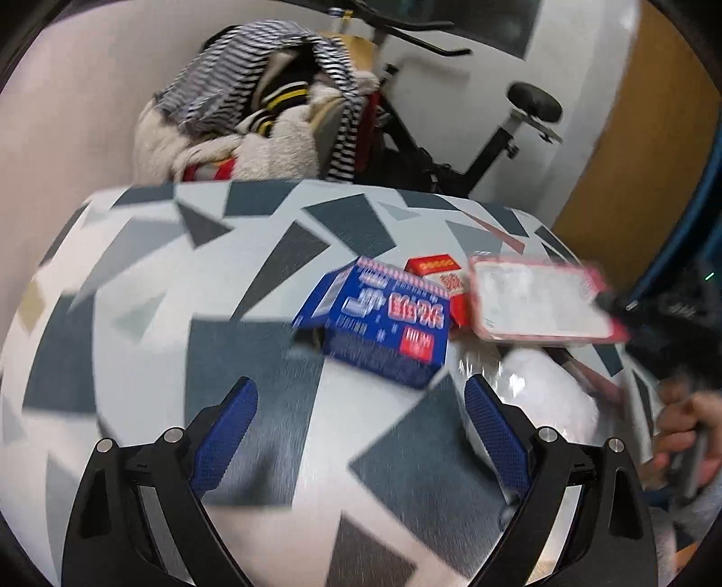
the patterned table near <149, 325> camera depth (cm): 18
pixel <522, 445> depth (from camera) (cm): 6
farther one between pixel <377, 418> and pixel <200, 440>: pixel <377, 418>
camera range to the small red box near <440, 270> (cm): 27
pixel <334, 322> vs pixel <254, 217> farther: pixel <254, 217>
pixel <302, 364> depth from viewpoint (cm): 20
